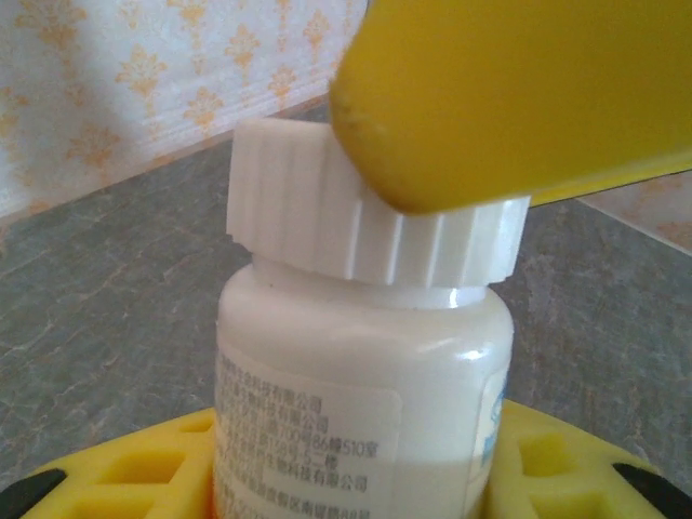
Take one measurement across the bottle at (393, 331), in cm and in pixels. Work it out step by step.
True size ~ 4.3 cm
Endpoints: (219, 316), (512, 342)
Apparent size = sqrt((512 - 219)**2 + (342 - 316)**2) = 294 px
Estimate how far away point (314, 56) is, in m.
0.651
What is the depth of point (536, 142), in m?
0.036
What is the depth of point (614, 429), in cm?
33.5
